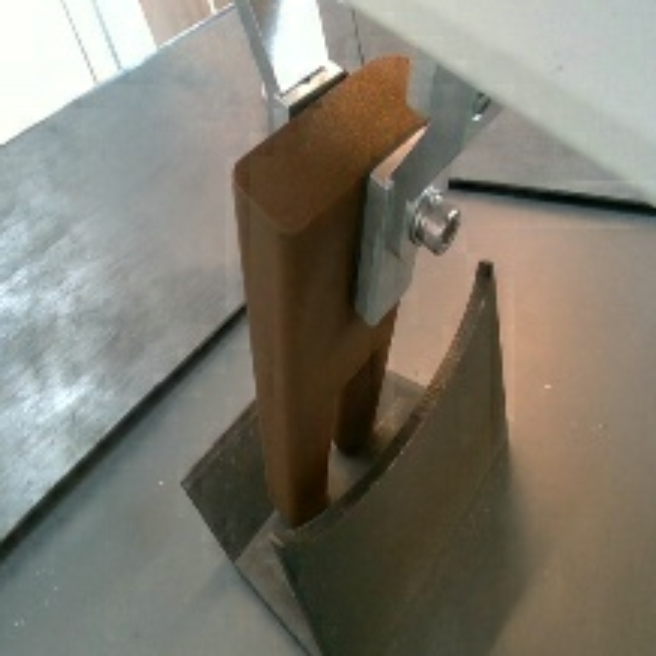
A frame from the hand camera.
<question>how far is the point at (287, 242) from the point @ (401, 552) in real life
Roughly is fine.</question>
<answer>11 cm</answer>
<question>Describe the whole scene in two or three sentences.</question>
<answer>Metal gripper jaws hold an upright brown piece with two leg-like prongs pointing down. Its lower ends are in or over a dark grey holder with a curved upper edge, which stands on a grey surface. A flat, shiny metal sheet or plate lies to the left, and a bright area shows in the top left corner.</answer>
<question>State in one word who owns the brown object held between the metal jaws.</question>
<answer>Unknown</answer>
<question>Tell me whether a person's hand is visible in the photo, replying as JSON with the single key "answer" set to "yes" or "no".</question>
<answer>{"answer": "no"}</answer>
<question>I want to know how far the point @ (401, 552) is from the camera. Roughly is fine.</question>
<answer>18 cm</answer>
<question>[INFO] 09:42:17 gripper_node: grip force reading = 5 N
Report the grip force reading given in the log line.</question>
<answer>5 N</answer>
